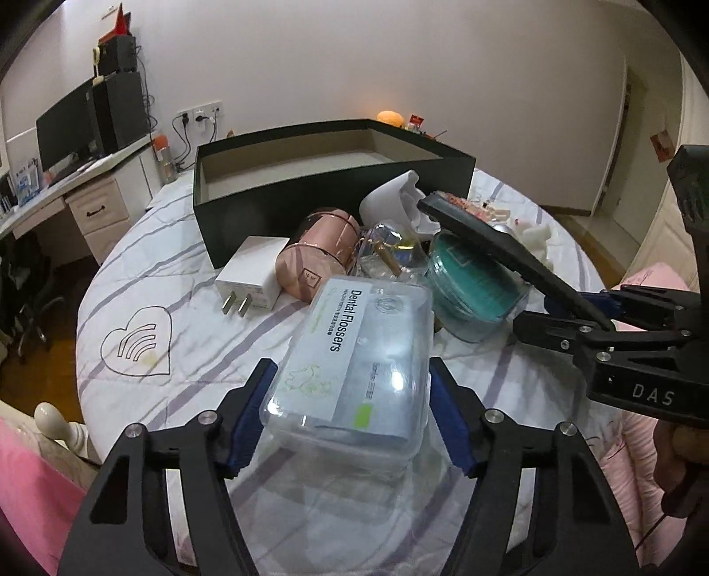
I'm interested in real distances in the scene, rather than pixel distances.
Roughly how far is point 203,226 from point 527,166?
7.473 feet

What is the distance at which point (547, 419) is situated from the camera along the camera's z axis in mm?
108

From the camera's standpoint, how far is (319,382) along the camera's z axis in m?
0.092

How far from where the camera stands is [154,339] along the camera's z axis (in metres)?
0.143

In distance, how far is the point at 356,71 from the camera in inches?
41.62

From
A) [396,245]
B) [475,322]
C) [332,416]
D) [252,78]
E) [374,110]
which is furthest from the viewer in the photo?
[374,110]

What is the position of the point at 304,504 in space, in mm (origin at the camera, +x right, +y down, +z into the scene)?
(-18, 89, 88)

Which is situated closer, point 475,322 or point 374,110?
point 475,322

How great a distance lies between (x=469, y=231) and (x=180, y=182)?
4.613ft

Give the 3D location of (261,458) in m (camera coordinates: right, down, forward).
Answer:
(-0.039, 0.074, 0.101)

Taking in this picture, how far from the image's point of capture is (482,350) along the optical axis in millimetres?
145

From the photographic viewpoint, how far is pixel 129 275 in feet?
0.613

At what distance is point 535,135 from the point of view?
1.428 m

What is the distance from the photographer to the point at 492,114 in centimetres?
130.7

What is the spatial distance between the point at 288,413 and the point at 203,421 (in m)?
0.029

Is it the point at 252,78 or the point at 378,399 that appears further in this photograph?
the point at 252,78

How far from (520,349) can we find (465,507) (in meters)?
0.101

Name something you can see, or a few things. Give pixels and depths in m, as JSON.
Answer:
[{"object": "floss box", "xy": [355, 355], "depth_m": 0.100}, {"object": "dark box", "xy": [310, 177], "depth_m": 0.189}]
